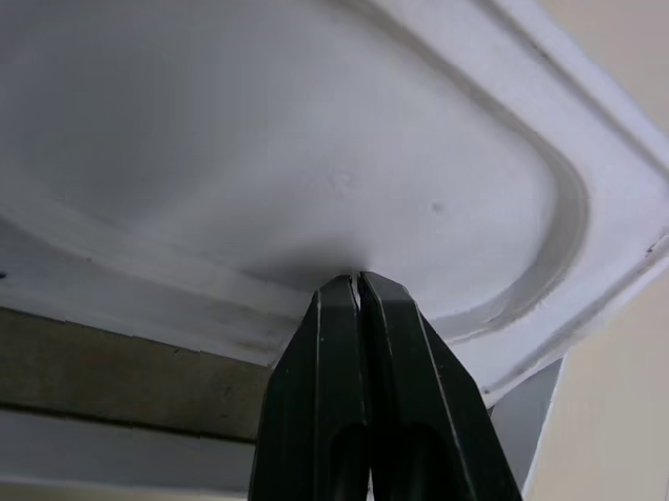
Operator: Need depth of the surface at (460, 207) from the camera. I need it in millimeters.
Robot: 91 mm
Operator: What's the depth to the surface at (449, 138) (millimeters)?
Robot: 81 mm
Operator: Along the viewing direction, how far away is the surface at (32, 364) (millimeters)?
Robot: 80 mm
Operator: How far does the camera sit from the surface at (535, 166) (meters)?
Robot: 0.087 m
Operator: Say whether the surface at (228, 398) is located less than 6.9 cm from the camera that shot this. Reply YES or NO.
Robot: NO
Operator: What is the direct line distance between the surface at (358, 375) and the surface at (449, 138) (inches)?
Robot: 1.9 in
